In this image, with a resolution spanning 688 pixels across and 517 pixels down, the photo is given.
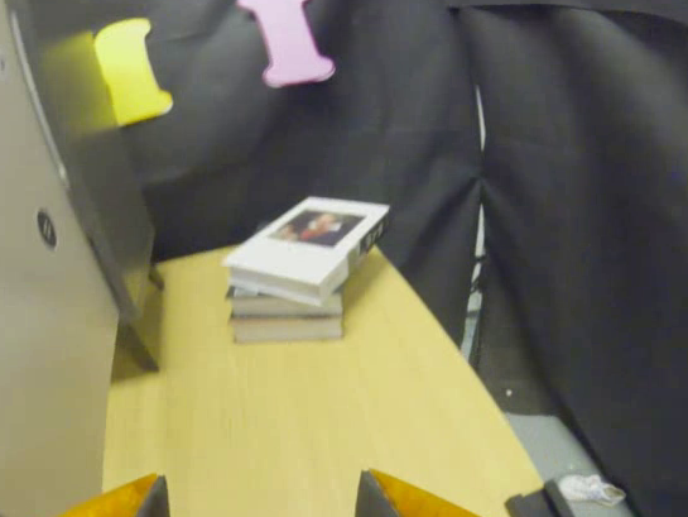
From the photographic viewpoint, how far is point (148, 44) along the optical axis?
0.658m

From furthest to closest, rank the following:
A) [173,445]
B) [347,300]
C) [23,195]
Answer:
1. [347,300]
2. [173,445]
3. [23,195]

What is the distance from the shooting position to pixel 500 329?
114.2 centimetres

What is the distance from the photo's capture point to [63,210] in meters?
0.329

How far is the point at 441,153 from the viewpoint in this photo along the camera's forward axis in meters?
0.914

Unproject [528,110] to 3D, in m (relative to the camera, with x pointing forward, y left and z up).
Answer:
(0.798, -0.431, 0.389)

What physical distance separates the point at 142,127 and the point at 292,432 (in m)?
0.705

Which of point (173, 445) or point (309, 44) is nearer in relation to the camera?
point (173, 445)

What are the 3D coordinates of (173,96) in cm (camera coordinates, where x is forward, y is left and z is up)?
(71.2, 31.5, 38.8)

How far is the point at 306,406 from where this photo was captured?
42.1 centimetres

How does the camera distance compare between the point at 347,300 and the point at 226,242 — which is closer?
the point at 347,300

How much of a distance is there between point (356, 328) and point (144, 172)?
55.2 centimetres

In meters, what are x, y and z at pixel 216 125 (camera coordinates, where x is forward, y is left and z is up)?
(0.750, 0.237, 0.312)

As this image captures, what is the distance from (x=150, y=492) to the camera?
0.343 feet

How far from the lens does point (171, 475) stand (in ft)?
1.085

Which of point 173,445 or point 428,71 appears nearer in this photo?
point 173,445

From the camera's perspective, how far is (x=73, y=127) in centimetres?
36.0

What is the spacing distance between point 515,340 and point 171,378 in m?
0.990

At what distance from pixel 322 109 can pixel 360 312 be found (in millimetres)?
501

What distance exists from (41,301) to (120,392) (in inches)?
10.74

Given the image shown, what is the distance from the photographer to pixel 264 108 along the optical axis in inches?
29.85

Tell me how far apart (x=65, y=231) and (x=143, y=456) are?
28.9cm

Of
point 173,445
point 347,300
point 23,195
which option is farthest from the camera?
point 347,300
